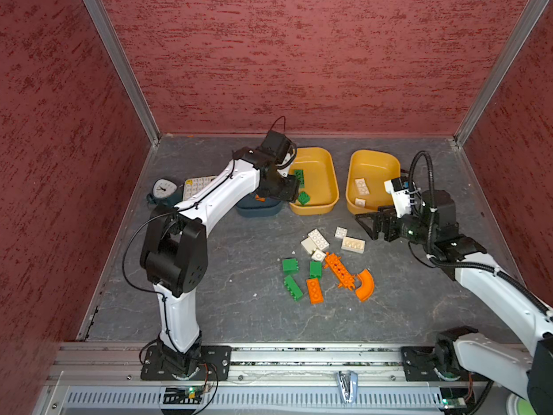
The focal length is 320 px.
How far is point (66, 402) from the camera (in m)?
0.703
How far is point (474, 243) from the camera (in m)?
0.618
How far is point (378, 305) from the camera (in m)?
0.848
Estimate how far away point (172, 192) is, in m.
1.019
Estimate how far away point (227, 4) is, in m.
0.894
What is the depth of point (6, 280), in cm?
62.5
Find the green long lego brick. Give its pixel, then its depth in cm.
(293, 288), 84.9 cm
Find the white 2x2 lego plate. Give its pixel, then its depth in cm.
(364, 189), 106.8 cm
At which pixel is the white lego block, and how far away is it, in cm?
(310, 246), 94.0 cm
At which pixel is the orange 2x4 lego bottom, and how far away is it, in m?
(314, 293), 0.856 m
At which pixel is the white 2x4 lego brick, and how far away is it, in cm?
(315, 235), 95.9 cm
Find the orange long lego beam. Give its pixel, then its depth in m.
(333, 263), 0.900 m
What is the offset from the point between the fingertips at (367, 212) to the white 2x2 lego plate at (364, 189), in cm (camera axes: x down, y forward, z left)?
-4.4, 23.0, -4.2
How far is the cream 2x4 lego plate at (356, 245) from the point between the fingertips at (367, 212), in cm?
15.6
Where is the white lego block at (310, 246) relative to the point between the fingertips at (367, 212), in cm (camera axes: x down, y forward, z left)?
11.5, 10.2, 14.4
